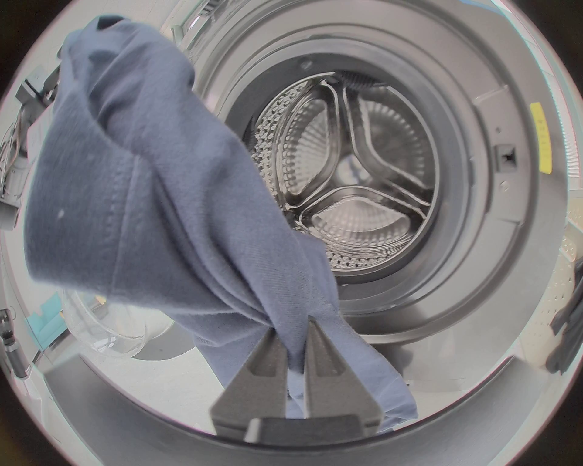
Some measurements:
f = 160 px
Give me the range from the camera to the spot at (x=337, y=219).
18.9 in.
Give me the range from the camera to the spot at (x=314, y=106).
14.0 in.
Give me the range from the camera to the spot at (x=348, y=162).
14.2 in.
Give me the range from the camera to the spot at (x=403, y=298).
5.5 in.
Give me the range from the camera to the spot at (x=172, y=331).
9.5 in.
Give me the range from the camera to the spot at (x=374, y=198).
14.8 in.
